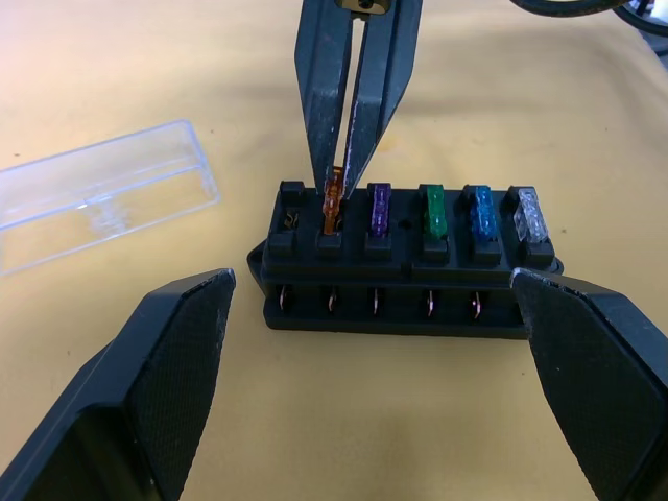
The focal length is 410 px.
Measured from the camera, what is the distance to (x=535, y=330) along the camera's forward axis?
0.300 feet

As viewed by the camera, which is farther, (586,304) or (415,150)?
(415,150)

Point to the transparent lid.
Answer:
(99, 194)

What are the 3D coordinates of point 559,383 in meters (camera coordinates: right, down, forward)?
(0.046, 0.027, 0.082)

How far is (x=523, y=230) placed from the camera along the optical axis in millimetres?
136

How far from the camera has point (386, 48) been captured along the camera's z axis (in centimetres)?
12.1

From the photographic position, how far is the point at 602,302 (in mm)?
72

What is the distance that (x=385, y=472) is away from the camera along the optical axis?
0.386ft

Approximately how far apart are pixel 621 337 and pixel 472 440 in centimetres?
6.9

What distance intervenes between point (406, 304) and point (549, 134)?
0.436 ft

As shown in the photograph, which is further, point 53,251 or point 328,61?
point 53,251

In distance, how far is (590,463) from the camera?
0.236 ft

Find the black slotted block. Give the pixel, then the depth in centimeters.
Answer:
(406, 267), 13.4 centimeters

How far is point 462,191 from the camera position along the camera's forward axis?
147mm

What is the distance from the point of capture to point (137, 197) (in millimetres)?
192

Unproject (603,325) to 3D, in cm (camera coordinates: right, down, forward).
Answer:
(4.5, 1.3, 6.8)

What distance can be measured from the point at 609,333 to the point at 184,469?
76 millimetres

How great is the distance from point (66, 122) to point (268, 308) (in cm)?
17.8

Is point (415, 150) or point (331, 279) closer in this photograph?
point (331, 279)
